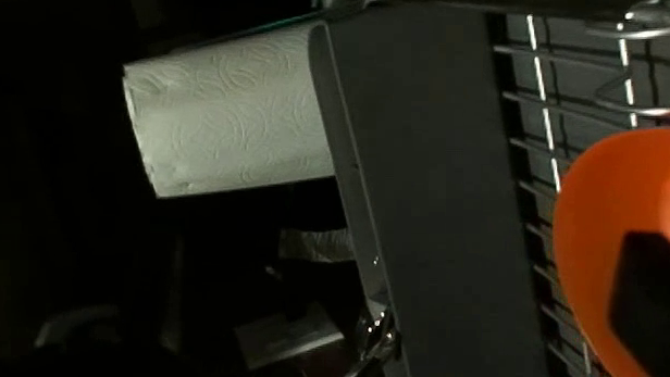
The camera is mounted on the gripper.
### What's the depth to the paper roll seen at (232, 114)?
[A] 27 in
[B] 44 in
[A] 27 in

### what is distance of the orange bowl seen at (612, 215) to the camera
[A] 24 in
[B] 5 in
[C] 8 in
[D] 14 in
[D] 14 in

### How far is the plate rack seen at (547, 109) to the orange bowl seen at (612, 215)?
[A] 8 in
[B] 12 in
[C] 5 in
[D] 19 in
[C] 5 in

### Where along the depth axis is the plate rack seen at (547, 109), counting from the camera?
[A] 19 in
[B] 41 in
[A] 19 in

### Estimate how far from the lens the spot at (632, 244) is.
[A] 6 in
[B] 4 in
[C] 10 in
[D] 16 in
[A] 6 in

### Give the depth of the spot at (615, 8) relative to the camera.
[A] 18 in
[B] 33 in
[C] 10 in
[C] 10 in

